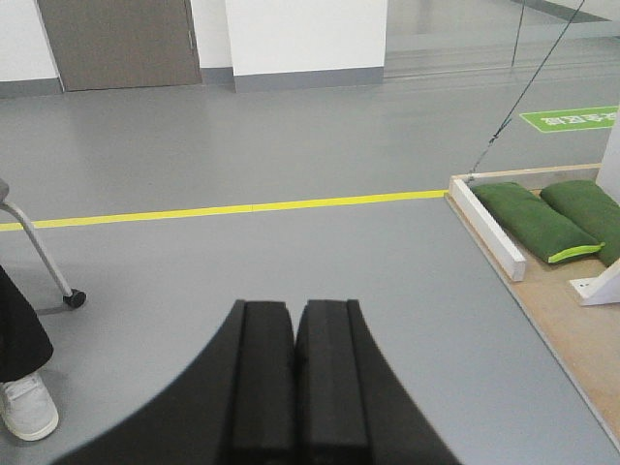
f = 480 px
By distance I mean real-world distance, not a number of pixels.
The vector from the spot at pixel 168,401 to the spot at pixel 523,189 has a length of 1.83 m.
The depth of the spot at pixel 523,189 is 1.71 m.
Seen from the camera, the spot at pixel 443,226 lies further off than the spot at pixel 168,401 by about 1.60 m.
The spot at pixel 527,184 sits 1.81 m from the camera.
